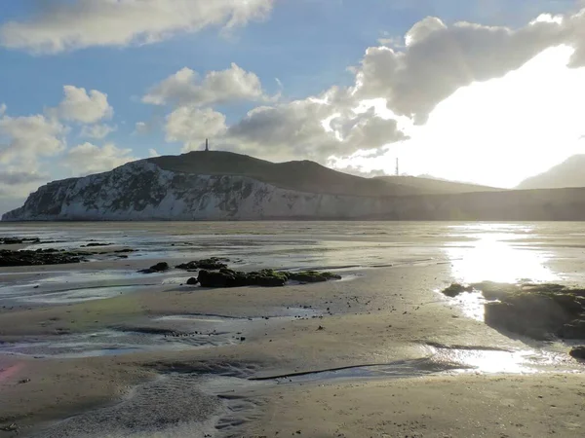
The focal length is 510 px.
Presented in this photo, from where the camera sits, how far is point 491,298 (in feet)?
42.5

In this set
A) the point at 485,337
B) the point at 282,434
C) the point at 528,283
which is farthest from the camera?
the point at 528,283

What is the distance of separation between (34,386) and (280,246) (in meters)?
28.3

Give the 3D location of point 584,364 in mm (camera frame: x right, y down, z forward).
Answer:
(4415, 2204, 7676)

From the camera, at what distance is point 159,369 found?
7562 millimetres

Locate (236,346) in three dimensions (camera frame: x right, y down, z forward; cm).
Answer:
(-96, 221, 873)

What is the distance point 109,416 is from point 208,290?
964 centimetres

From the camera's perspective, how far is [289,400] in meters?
6.12

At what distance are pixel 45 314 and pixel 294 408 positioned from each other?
26.7ft

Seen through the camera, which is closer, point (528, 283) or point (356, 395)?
point (356, 395)

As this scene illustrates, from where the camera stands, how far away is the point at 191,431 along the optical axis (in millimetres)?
5402

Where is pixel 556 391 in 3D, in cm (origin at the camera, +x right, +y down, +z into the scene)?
(325, 213, 625)

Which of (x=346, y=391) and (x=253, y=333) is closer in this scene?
(x=346, y=391)

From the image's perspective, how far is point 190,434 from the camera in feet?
17.5

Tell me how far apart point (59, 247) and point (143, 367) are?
111ft

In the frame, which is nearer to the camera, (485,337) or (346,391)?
(346,391)

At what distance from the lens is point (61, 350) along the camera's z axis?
8727mm

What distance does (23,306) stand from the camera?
43.5 ft

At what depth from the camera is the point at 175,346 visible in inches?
355

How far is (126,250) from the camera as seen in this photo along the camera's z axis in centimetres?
3222

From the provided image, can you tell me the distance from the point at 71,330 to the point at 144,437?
5.76 meters

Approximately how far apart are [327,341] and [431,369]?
211cm

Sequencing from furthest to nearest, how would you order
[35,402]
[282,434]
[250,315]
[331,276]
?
[331,276] → [250,315] → [35,402] → [282,434]
